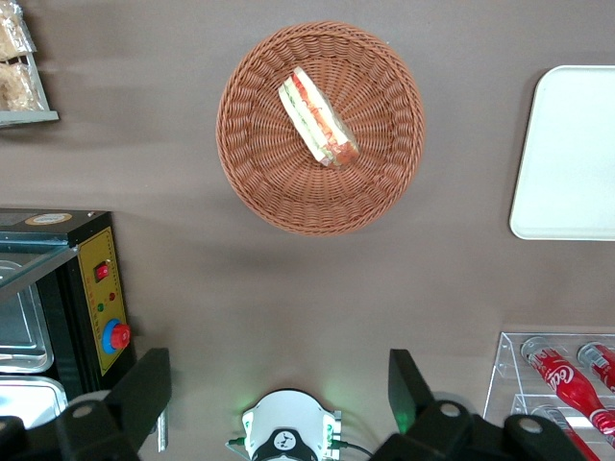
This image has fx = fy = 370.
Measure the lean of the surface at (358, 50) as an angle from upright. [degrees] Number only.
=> 23
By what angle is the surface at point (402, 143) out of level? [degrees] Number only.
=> 60
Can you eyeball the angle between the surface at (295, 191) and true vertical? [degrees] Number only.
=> 86
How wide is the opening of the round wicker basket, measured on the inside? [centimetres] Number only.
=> 27.4
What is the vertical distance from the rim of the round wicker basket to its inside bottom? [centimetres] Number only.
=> 4.7
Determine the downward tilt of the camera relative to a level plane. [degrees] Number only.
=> 71
